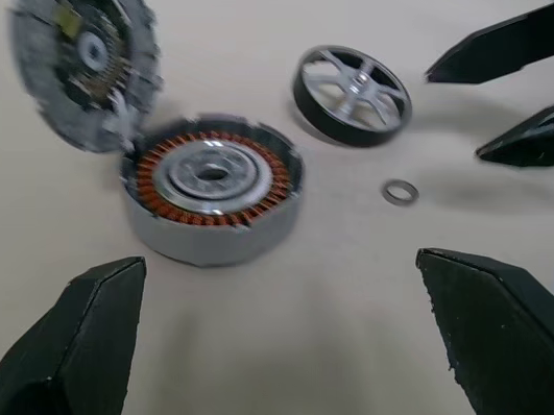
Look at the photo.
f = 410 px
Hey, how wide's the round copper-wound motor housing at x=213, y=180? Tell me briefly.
About 0.069 m across.
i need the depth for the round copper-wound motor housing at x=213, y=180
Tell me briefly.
About 0.167 m.
